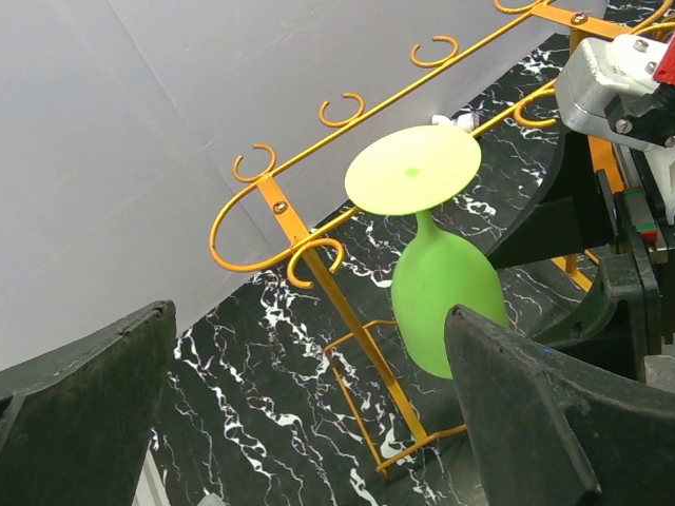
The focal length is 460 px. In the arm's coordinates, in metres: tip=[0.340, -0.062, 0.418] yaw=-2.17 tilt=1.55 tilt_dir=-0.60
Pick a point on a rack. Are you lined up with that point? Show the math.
Rack: at (589, 26)
Going straight down, the gripper lands: below the picture
Error right in the picture ≈ 0.164 m
Error up in the picture ≈ 0.212 m
Picture right, in the arm's axes = (cos(yaw), sin(yaw)) = (cos(-2.17), sin(-2.17)) = (-0.564, -0.826)
Picture up, in the arm's axes = (-sin(yaw), cos(yaw)) = (0.826, -0.564)
Move = error right · picture right + error up · picture up = 0.164 · (-0.564, -0.826) + 0.212 · (0.826, -0.564) = (0.083, -0.255) m
Target = tip + move = (0.340, -0.062) + (0.083, -0.255) = (0.423, -0.317) m
Length of the move = √(0.083² + (-0.255)²) = 0.268 m
Lined up (within 0.02 m)? 0.268 ≥ 0.02, so no
